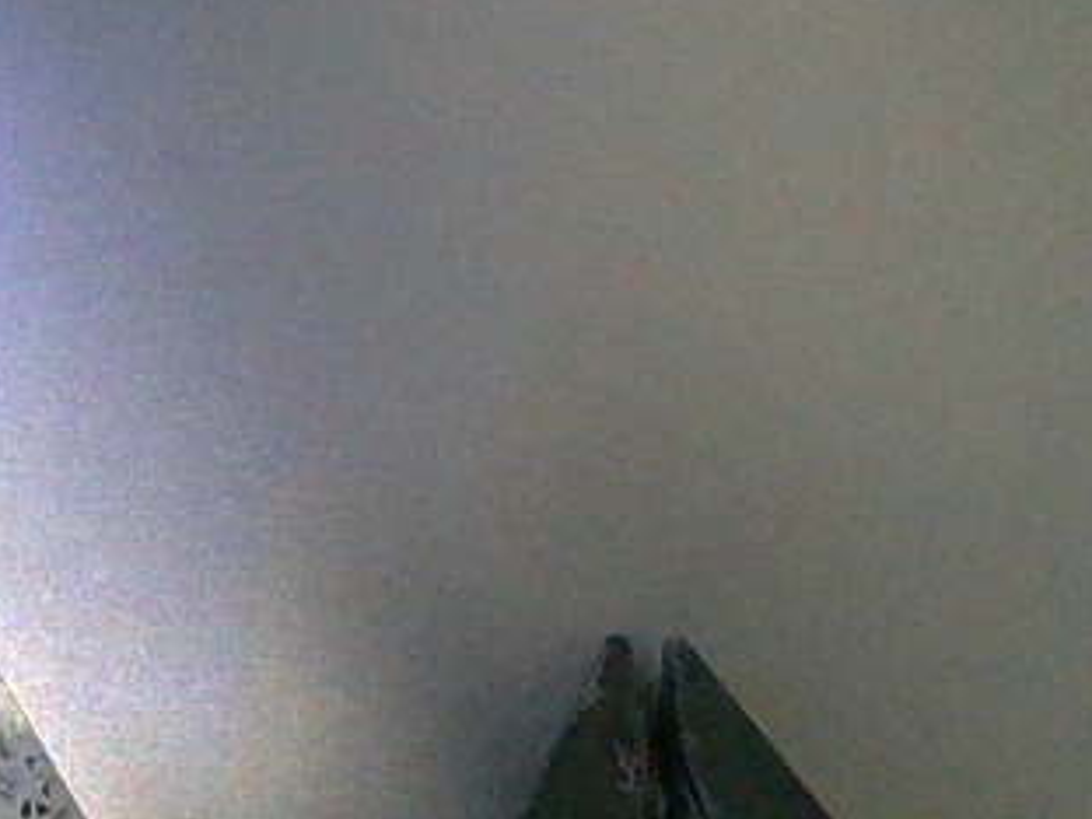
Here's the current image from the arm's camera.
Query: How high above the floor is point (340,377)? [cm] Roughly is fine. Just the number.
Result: 2
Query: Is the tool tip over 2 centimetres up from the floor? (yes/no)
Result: Yes.
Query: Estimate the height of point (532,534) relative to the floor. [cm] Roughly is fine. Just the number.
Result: 2
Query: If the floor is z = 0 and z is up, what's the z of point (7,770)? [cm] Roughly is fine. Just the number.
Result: 0
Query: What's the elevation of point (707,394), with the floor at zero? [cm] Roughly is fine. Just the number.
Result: 2
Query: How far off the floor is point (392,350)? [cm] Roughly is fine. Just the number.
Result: 2
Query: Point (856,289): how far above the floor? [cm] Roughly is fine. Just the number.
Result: 2
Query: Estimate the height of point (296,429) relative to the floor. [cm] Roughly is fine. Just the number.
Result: 2
